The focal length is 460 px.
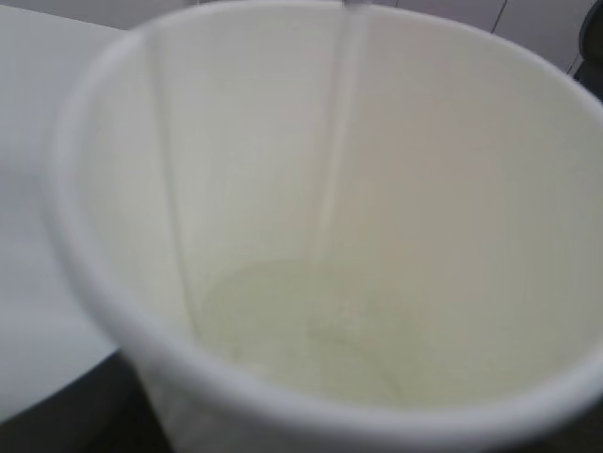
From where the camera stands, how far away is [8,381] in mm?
195

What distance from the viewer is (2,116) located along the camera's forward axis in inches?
13.22

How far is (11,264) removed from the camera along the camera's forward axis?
24.0 cm

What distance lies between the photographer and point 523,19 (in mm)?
1190

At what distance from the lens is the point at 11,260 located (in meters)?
0.242

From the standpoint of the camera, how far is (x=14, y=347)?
0.207 metres

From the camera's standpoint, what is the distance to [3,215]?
0.264m

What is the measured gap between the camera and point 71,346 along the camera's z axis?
21.2 centimetres
